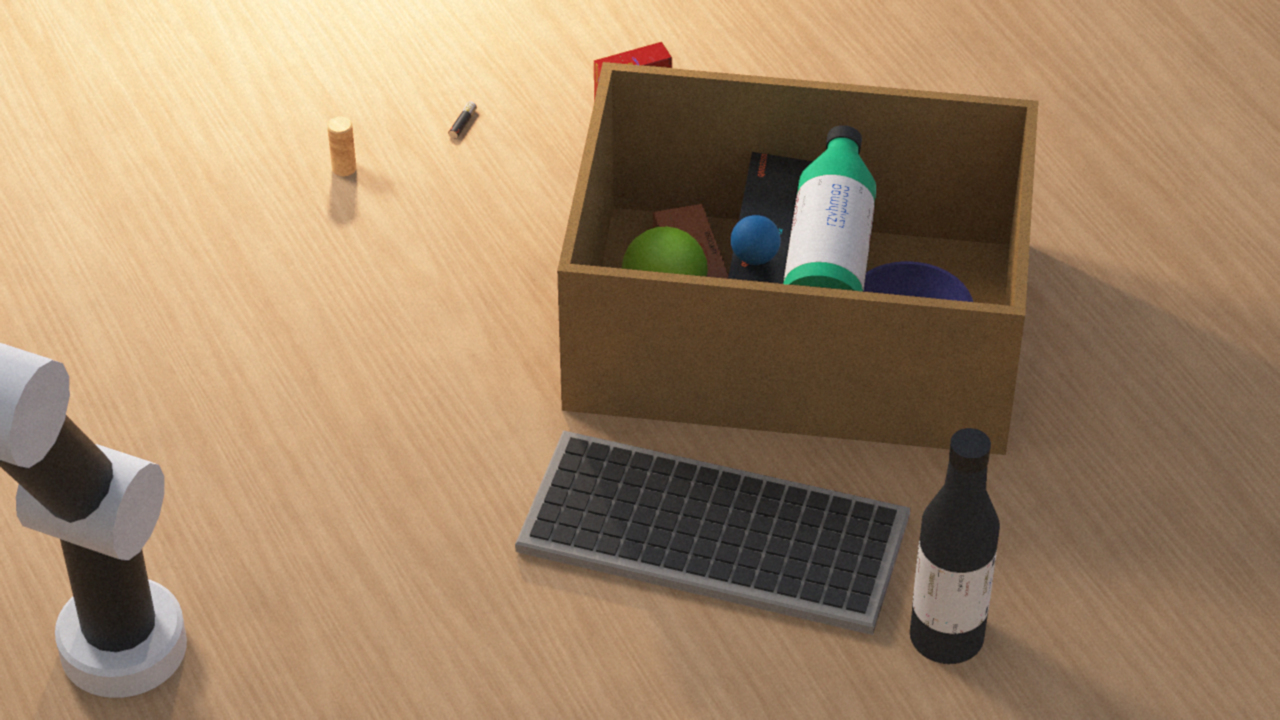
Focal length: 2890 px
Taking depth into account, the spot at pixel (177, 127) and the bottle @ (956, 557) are 0.9 m apart.
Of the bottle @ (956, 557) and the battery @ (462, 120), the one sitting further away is the battery.
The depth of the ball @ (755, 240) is 2.4 m.
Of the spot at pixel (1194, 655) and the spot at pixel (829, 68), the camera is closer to the spot at pixel (1194, 655).
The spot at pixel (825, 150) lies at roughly 2.6 m from the camera.
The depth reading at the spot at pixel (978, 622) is 2.3 m.
